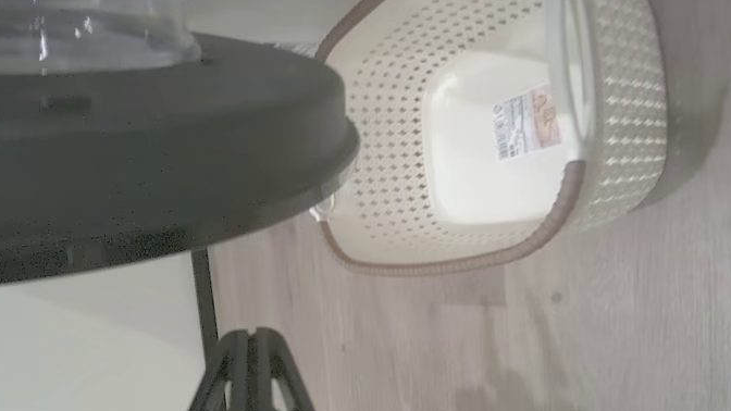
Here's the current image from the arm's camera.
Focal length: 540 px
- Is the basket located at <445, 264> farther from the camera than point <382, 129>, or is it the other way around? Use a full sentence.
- Comparing the basket located at <445, 264> with point <382, 129>, the object at greater depth is point <382, 129>.
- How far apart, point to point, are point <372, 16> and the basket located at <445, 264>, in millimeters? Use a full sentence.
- The vector from point <372, 16> to the basket located at <445, 264> has a length of 236 millimetres.
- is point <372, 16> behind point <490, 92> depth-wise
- no
